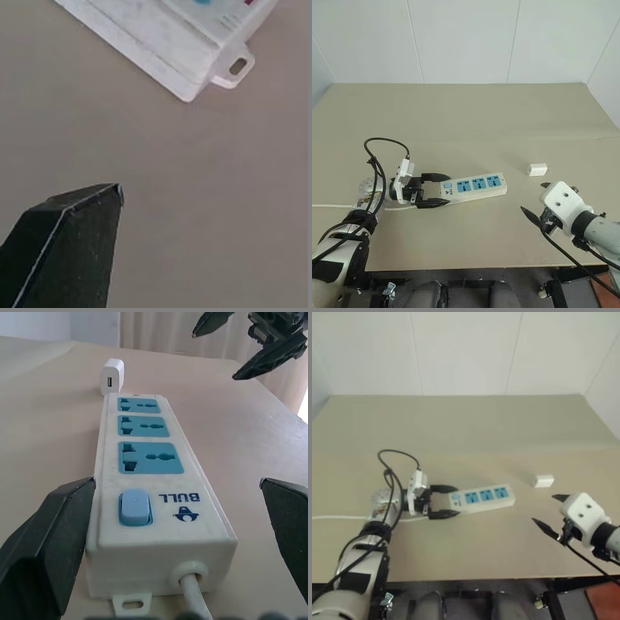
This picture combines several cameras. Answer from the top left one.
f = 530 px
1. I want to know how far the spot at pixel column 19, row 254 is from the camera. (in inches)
around 2.8 in
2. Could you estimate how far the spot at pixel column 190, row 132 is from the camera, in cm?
around 20.5 cm
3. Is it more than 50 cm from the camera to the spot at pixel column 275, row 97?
no
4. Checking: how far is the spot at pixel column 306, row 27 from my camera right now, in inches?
around 9.5 in
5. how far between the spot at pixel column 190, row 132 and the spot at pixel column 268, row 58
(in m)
around 0.056 m
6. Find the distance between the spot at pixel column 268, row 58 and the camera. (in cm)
around 22.9 cm
